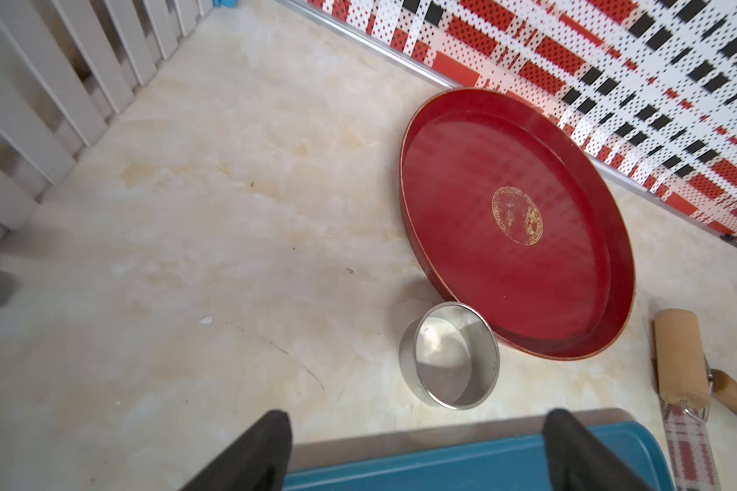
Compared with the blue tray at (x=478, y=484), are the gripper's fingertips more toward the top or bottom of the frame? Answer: top
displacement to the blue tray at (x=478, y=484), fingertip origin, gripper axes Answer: right: 4.6 cm / down: 14.5 cm / forward: 6.1 cm
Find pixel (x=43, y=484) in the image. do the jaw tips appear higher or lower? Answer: higher
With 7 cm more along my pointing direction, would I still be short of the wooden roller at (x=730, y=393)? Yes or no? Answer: yes
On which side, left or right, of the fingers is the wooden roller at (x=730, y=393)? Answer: right
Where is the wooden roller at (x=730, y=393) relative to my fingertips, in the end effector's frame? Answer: right: 35.6 cm / down: 19.0 cm / forward: 17.2 cm
